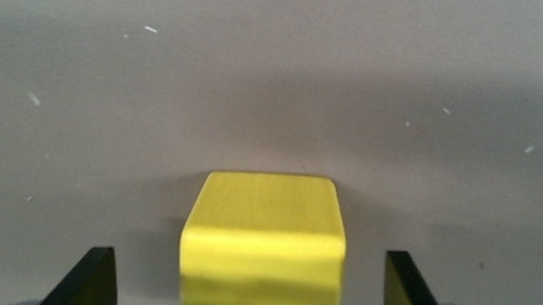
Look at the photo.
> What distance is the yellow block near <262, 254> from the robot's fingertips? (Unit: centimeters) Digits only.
2.8
